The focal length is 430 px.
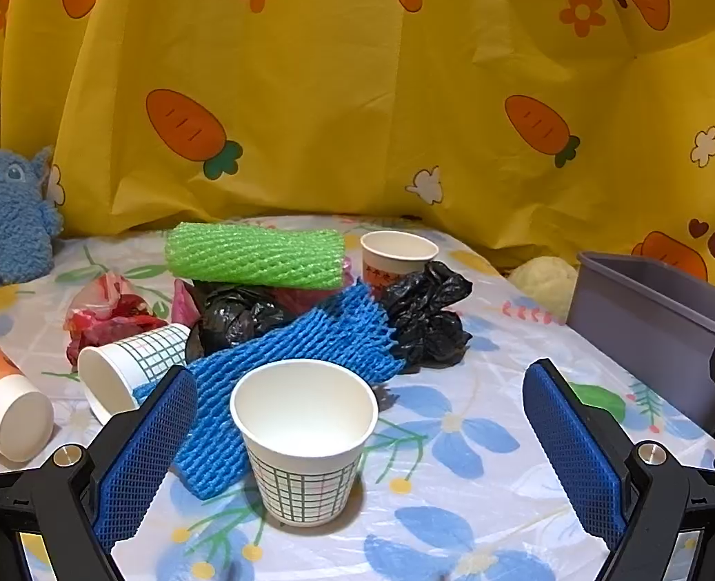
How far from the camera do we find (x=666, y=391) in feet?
1.010

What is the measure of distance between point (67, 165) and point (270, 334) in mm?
395

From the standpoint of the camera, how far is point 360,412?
203mm

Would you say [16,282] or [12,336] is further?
[16,282]

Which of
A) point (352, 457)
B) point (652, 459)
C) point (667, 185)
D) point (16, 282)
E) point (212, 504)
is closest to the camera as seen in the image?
point (652, 459)

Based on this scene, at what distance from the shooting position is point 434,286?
1.146 feet

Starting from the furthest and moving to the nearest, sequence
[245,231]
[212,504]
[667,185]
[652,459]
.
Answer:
[667,185] → [245,231] → [212,504] → [652,459]

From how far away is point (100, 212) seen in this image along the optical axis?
0.452 m

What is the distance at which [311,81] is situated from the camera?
0.479 metres

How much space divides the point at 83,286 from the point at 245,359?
0.292 metres

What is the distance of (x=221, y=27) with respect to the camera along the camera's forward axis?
0.465 metres

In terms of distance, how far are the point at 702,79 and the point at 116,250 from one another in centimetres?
90.2

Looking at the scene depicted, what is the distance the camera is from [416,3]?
1.382 ft

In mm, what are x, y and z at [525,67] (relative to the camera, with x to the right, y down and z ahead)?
(273, -353, 569)

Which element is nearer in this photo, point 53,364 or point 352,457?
point 352,457

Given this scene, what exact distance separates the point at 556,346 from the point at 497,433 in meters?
0.149

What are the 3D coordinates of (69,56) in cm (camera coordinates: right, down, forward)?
(-38.7, -30.0, 39.6)

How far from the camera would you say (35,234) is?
38.8cm

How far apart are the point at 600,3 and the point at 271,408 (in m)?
0.718

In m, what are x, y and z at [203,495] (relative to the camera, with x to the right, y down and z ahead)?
(-0.085, 0.116, 0.204)

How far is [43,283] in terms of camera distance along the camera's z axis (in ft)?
1.245

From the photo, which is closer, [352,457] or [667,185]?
[352,457]

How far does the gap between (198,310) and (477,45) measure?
22.33 inches
